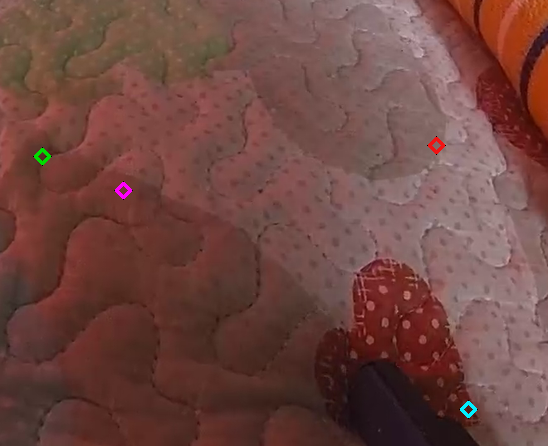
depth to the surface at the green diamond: 12.5 cm
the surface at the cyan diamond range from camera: 11.1 cm
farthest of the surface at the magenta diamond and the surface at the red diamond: the surface at the red diamond
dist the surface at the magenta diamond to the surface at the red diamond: 10.0 cm
